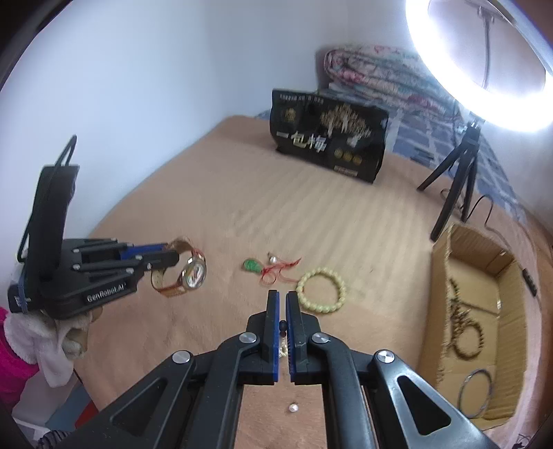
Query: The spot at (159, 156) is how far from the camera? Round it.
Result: approx. 45 centimetres
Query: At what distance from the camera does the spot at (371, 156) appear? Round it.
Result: approx. 33 centimetres
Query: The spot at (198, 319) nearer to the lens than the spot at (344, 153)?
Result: yep
